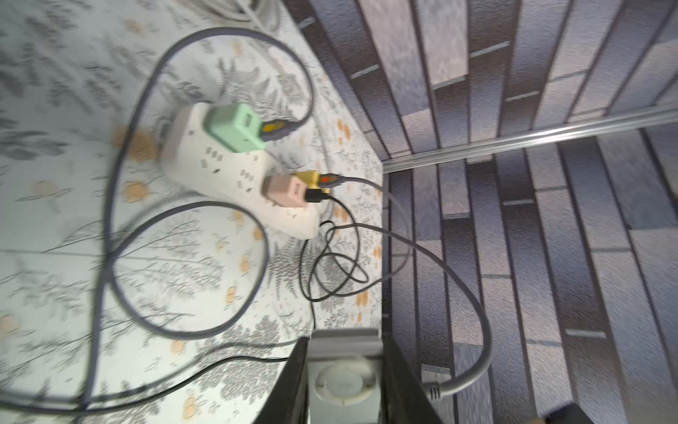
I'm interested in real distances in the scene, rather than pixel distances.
Q1. Measure the point at [539, 247] to the point at [459, 354], straight line. Tell me briefly.
A1. ~35.5 centimetres

Q2. Which has more distance from the camera: the point at [124, 85] or the point at [316, 356]? Tell me briefly.
A2. The point at [124, 85].

Q3. Along the optical axis, what's the offset from the point at [125, 22] to the point at [469, 398]? Tell me briefly.
A3. Around 42.6 centimetres deeper.

